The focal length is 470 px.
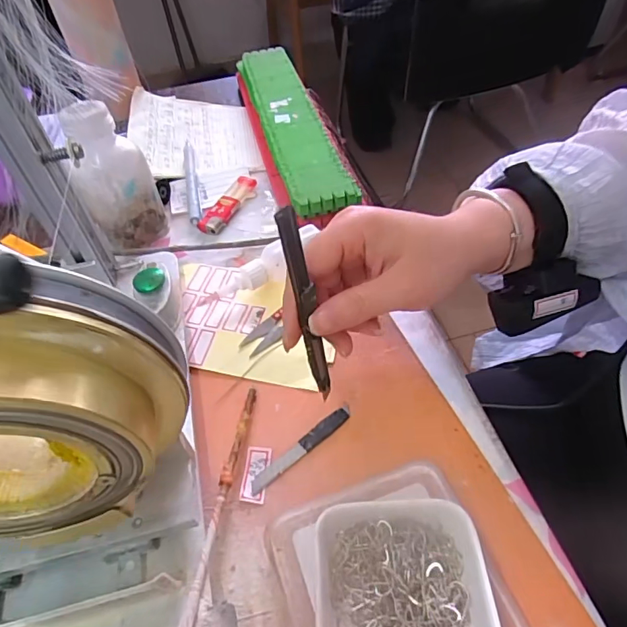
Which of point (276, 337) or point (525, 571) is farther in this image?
point (276, 337)

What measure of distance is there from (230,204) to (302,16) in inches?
55.46

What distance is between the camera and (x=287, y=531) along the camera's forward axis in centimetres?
27.4

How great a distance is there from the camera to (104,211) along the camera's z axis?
0.404m

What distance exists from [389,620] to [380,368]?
0.156 meters

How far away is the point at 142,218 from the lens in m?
0.434

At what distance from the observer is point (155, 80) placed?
5.487ft

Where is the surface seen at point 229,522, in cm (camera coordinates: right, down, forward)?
(-5.0, 12.4, 28.1)

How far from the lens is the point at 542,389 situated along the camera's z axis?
42.7cm

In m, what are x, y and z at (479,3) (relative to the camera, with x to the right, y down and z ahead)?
(0.377, -0.706, 1.063)

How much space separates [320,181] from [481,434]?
25.6 cm

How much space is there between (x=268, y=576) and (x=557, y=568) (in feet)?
0.510

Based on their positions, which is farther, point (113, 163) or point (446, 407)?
point (113, 163)

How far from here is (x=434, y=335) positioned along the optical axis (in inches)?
14.17

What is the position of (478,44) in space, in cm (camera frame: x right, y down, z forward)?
(40.5, -66.3, 115.2)

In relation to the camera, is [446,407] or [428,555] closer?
[428,555]

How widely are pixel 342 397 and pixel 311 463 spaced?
5.0 centimetres

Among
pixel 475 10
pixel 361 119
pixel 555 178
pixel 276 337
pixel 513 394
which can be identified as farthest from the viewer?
pixel 361 119

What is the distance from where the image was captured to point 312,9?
1.522m

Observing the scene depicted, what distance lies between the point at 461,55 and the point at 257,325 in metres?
1.101

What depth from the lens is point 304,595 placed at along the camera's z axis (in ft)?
0.828

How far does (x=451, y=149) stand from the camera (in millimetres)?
1645

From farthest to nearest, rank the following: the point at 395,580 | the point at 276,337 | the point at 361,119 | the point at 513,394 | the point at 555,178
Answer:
the point at 361,119
the point at 513,394
the point at 276,337
the point at 555,178
the point at 395,580
